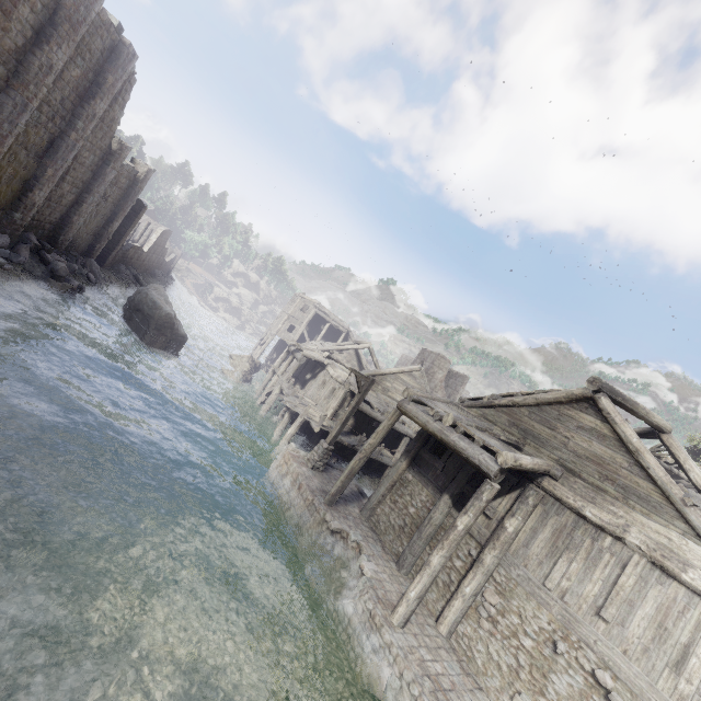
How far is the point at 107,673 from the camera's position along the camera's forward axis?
5660 millimetres

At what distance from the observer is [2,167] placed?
16719 millimetres

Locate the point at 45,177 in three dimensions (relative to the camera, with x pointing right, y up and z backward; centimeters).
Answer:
(-1662, 940, -1909)

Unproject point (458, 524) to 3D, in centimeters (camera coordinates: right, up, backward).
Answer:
(286, -460, -929)

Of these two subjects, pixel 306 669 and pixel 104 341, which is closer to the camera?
pixel 306 669

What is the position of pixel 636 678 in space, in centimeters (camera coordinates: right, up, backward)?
(601, -688, -735)

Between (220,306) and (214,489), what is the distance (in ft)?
239

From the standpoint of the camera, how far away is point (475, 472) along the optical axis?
11906 millimetres

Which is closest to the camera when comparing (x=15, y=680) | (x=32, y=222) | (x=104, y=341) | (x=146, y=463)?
(x=15, y=680)

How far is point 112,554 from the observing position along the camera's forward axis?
765 cm

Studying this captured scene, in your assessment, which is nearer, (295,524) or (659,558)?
(659,558)

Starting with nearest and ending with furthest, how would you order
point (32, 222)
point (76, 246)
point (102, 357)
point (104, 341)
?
point (102, 357), point (104, 341), point (32, 222), point (76, 246)

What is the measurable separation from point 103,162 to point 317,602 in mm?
28558

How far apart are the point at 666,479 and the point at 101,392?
18.2 meters

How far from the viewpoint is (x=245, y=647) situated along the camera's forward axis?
294 inches

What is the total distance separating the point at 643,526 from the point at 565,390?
387 cm

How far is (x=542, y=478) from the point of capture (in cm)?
1043

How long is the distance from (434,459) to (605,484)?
17.6 feet

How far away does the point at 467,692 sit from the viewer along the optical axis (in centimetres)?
852

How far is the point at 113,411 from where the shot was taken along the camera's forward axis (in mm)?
13133

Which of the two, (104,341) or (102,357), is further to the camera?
(104,341)

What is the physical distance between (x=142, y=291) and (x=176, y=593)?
74.2ft

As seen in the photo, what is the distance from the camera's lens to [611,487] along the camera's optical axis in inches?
365
